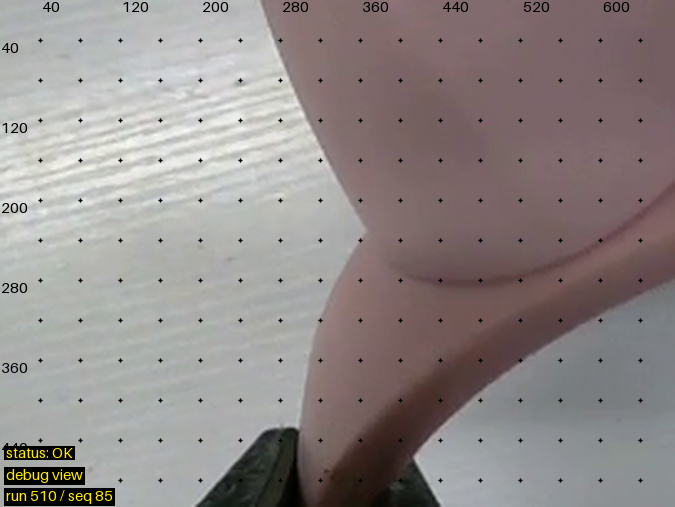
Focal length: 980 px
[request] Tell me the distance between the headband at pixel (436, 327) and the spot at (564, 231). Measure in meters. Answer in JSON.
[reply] {"result_m": 0.019}
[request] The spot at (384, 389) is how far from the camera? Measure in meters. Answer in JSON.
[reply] {"result_m": 0.104}
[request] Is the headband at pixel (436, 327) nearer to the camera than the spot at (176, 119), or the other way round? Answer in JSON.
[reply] {"result": "headband at pixel (436, 327)"}
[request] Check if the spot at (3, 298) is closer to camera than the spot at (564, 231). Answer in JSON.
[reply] {"result": false}
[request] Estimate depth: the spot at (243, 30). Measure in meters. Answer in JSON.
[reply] {"result_m": 0.305}
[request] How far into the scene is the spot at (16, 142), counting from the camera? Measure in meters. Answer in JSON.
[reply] {"result_m": 0.318}
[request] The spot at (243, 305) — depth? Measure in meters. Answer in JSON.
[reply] {"result_m": 0.319}
